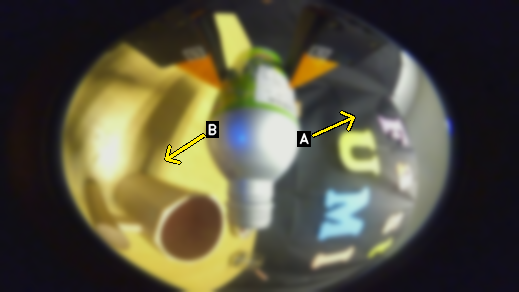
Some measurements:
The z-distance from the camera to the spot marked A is 74.8 centimetres.
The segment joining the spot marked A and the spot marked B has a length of 104.6 centimetres.
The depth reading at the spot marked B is 17.4 centimetres.
